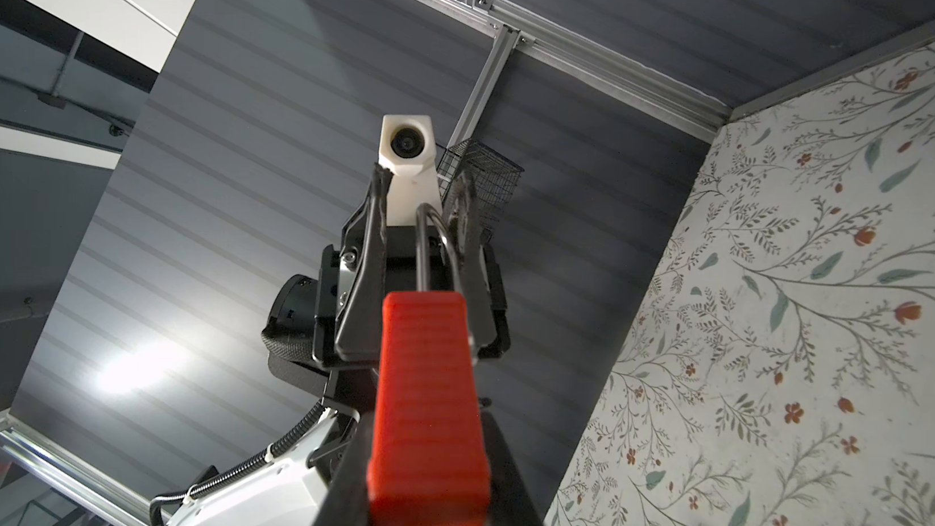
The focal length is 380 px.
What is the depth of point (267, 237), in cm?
69.2
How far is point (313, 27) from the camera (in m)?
0.71
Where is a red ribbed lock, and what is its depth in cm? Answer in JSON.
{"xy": [429, 475], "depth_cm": 6.5}
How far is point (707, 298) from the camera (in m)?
0.46
